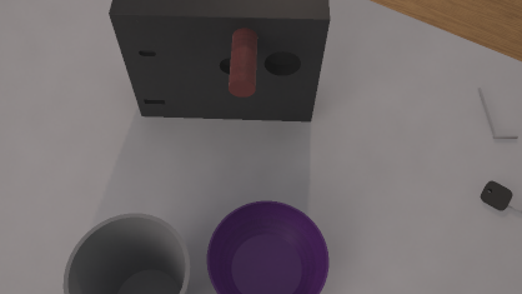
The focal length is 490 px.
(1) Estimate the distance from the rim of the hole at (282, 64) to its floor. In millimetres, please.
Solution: 12
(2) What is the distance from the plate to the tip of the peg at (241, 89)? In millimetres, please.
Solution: 51
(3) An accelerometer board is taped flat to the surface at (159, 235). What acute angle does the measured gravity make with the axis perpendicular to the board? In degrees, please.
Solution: 81
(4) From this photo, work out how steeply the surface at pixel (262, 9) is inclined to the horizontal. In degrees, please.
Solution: 0
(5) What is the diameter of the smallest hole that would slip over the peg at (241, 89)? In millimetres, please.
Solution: 20
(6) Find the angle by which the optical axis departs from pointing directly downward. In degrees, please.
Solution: 31
